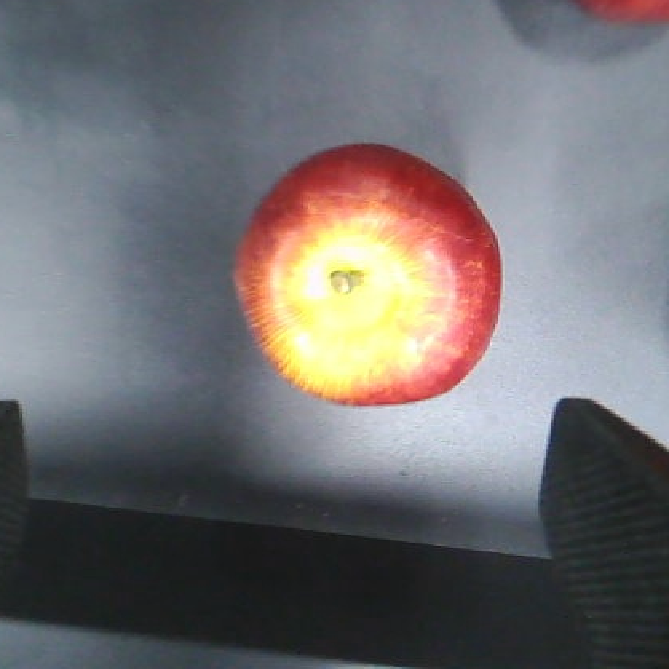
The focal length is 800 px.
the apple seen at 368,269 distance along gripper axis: 86 millimeters.
